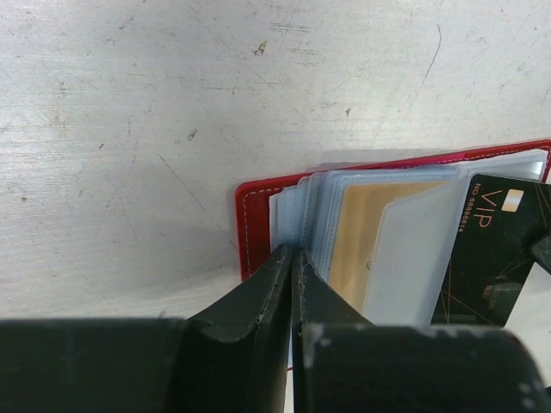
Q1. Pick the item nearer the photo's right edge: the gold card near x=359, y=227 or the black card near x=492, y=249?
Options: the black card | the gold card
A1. the black card

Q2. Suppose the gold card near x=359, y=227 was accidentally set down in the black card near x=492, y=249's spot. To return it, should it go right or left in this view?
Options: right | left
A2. left

